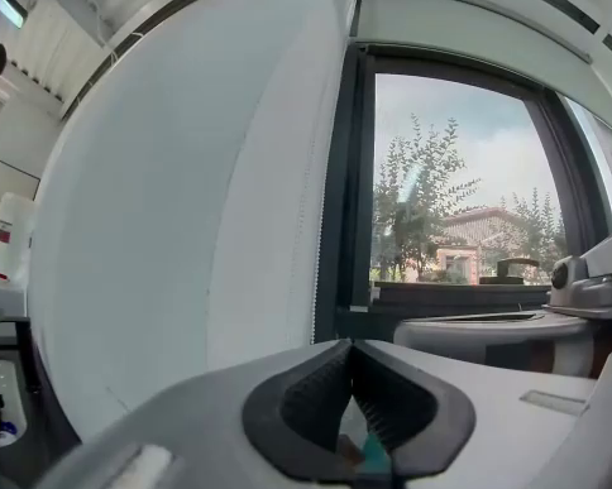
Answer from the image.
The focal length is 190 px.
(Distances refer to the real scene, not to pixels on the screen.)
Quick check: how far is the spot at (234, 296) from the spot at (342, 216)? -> Approximately 0.245 m.
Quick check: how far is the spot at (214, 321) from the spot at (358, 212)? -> Approximately 0.309 m.
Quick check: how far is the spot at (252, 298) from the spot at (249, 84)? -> Approximately 0.168 m.
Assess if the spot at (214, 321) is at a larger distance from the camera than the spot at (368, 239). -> no
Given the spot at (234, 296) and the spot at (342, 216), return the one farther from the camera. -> The spot at (342, 216) is farther.
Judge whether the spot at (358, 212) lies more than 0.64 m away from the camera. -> no
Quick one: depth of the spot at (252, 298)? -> The spot at (252, 298) sits about 0.144 m away.
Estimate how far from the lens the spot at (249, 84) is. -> Looks like 0.128 m.
